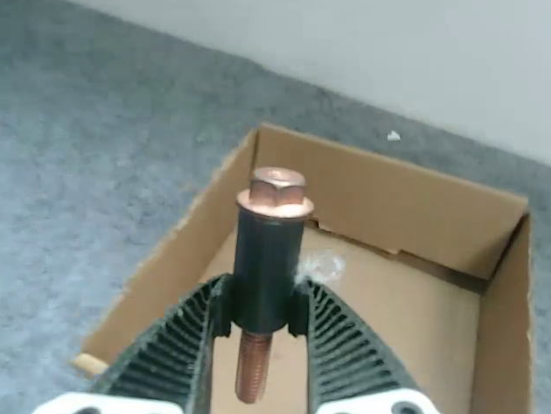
Estimate how far from the lens the copper bolt at (276, 190) is. Use inches.

3.9 in.

Is the camera more than 1 in away from the surface at (391, 361)?

Yes.

In the actual world, the copper bolt at (276, 190) is how far from the black sleeve at (268, 258) (inches)?

0.7 in.

please estimate depth for the surface at (148, 356)
Use inches.

3.4 in.

Camera-to-black sleeve at (268, 258) range (inches)?

4.1 in.

What's nearer the camera in this picture, the surface at (304, 24) or the surface at (116, 388)?

The surface at (116, 388).

What's the straight distance from the surface at (148, 356) over to the surface at (116, 388) (inches)?

0.4 in.

How far is the surface at (197, 17) from where the picture was taken (inches)?

15.4 in.

